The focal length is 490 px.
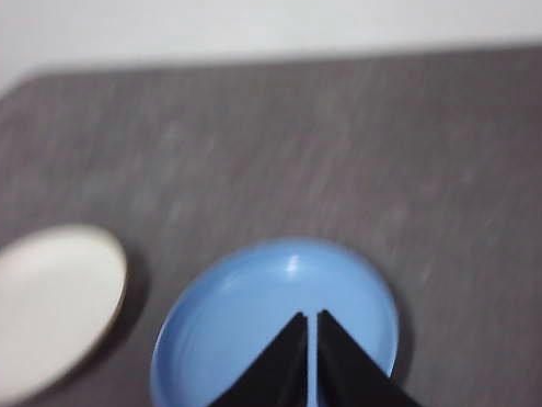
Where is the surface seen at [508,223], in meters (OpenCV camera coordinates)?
(0.218, 0.018, 0.440)

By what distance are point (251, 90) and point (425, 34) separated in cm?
25.8

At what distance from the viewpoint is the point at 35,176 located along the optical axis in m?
0.703

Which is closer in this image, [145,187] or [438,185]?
[438,185]

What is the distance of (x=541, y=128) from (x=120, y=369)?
0.483 meters

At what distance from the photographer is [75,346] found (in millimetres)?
464

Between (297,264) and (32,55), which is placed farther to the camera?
(32,55)

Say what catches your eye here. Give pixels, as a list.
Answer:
- blue plate [276,326]

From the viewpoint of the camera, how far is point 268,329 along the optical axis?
1.389ft

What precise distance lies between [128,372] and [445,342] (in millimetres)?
268

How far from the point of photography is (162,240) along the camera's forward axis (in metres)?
0.548

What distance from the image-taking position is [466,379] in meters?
0.353

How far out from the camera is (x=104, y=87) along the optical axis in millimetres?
851

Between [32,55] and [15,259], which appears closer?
[15,259]

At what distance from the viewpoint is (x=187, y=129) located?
692 mm

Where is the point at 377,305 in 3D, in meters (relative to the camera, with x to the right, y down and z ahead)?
(0.087, 0.084, 0.400)

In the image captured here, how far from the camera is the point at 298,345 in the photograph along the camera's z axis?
0.102 metres

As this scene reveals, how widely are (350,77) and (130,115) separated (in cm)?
33.1
